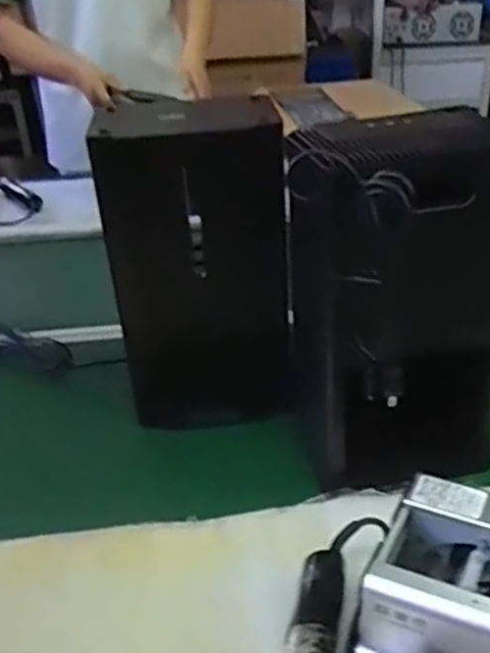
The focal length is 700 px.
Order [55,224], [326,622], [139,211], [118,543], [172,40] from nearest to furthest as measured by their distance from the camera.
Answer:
[326,622]
[118,543]
[139,211]
[55,224]
[172,40]

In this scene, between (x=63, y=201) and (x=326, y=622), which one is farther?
(x=63, y=201)

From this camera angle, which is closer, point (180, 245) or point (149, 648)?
point (149, 648)

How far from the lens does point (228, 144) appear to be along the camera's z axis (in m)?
0.730

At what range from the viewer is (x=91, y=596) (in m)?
0.617

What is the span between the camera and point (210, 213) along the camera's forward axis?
30.44 inches

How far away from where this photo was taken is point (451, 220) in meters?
0.614

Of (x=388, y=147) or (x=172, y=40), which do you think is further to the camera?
(x=172, y=40)

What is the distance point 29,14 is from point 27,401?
3.492ft

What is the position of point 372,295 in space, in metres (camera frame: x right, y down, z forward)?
(0.115, -0.027, 0.630)

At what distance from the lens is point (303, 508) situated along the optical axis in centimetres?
68.1

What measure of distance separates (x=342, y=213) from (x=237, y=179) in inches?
7.59

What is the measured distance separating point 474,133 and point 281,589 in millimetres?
419

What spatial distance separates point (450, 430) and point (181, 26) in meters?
1.392

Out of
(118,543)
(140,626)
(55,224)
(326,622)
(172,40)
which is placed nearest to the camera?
(326,622)

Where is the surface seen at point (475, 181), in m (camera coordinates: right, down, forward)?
(0.196, -0.122, 0.604)

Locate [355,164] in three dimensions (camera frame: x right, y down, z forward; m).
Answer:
(0.088, -0.126, 0.569)

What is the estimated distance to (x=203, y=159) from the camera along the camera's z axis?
28.86 inches

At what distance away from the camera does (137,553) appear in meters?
0.661

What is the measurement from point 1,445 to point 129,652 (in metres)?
0.483

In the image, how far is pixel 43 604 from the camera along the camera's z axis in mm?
612

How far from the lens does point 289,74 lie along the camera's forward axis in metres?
2.801

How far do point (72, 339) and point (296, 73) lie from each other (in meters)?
2.032
